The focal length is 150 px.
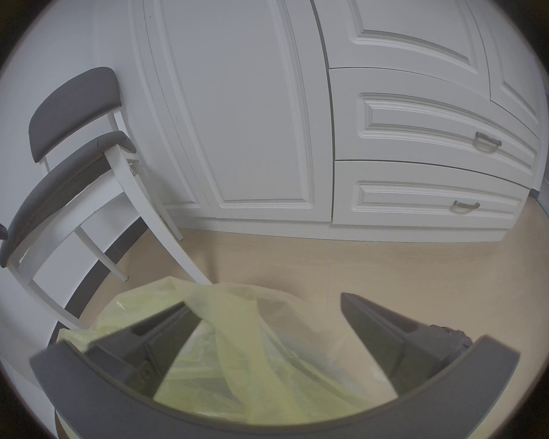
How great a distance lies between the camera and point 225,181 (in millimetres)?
424

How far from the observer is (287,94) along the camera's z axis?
245mm

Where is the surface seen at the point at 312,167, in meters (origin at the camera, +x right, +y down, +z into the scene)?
(0.087, -0.119, 0.333)

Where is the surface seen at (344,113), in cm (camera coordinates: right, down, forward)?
(13.4, -20.1, 24.1)

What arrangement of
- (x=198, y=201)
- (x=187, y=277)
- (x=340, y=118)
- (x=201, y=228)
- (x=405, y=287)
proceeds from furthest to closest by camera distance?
1. (x=201, y=228)
2. (x=198, y=201)
3. (x=187, y=277)
4. (x=405, y=287)
5. (x=340, y=118)

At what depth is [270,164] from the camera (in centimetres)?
35.6

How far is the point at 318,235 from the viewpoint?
474 mm

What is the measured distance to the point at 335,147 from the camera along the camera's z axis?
0.950 feet

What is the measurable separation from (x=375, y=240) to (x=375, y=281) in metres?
0.140

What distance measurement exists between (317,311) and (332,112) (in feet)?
1.398

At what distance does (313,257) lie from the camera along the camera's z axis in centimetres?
44.0

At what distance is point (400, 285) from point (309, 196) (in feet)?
1.109

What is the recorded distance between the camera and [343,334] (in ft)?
0.859

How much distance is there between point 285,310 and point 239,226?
1.087ft

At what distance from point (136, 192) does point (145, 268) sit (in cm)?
52.5

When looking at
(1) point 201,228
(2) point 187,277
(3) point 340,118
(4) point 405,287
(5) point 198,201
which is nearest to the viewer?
(3) point 340,118

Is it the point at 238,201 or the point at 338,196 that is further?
the point at 238,201

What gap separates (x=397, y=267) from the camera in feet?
1.137

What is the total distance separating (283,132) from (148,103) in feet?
1.374

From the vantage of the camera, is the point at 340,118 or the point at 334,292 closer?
the point at 340,118

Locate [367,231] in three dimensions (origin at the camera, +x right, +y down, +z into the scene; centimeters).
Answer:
(27.5, 3.4, 40.9)

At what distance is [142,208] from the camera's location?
0.201m

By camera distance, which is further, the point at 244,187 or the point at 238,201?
the point at 238,201
